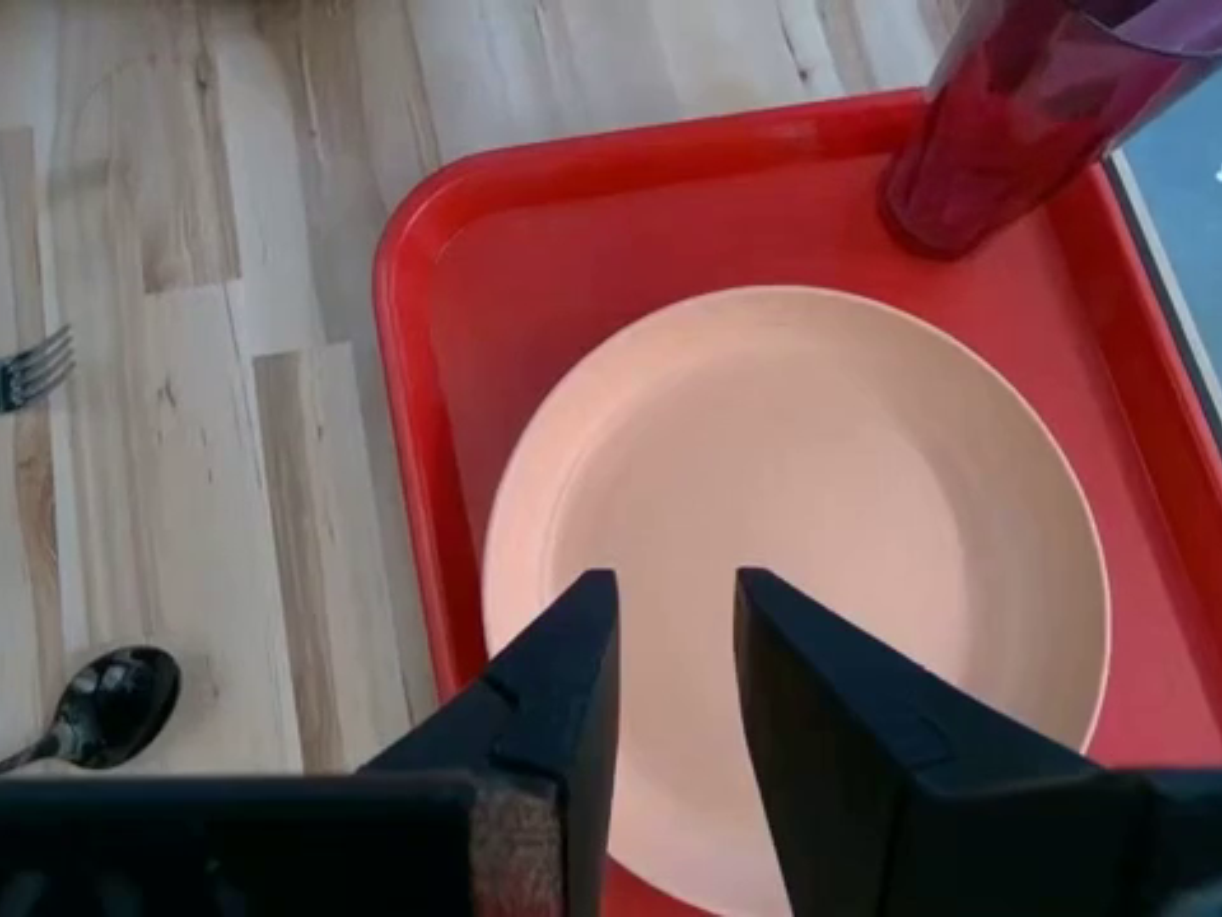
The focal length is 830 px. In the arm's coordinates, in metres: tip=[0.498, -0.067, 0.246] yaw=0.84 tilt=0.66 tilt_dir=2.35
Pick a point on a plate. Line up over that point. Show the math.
Plate: pixel (780, 431)
Going straight down, the gripper lands at: (602, 680)
Offset right in the image ≈ 0.079 m
Offset up in the image ≈ 0.108 m
Image right, in the arm's axes = (cos(yaw), sin(yaw)) = (cos(0.84), sin(0.84)) = (0.667, 0.745)
Image up, in the arm's axes = (-sin(yaw), cos(yaw)) = (-0.745, 0.667)
Move = offset right * image right + offset up * image up = 0.079 * (0.667, 0.745) + 0.108 * (-0.745, 0.667) = (-0.028, 0.131) m
Target = tip + move = (0.498, -0.067) + (-0.028, 0.131) = (0.470, 0.064) m
Length of the move = sqrt((-0.028)^2 + 0.131^2) = 0.134 m
Lined up already (within 0.02 m)? 0.134 >= 0.02, so no
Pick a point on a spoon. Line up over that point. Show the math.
Spoon: pixel (118, 699)
Going straight down, the gripper lands at: (602, 680)
Offset right in the image ≈ -0.185 m
Offset up in the image ≈ -0.010 m
Image right, in the arm's axes = (cos(yaw), sin(yaw)) = (cos(0.84), sin(0.84)) = (0.667, 0.745)
Image up, in the arm's axes = (-sin(yaw), cos(yaw)) = (-0.745, 0.667)
Move = offset right * image right + offset up * image up = -0.185 * (0.667, 0.745) + (-0.010) * (-0.745, 0.667) = (-0.116, -0.144) m
Target = tip + move = (0.498, -0.067) + (-0.116, -0.144) = (0.382, -0.211) m
Length of the move = sqrt((-0.116)^2 + (-0.144)^2) = 0.185 m
Lined up already (within 0.02 m)? 0.185 >= 0.02, so no
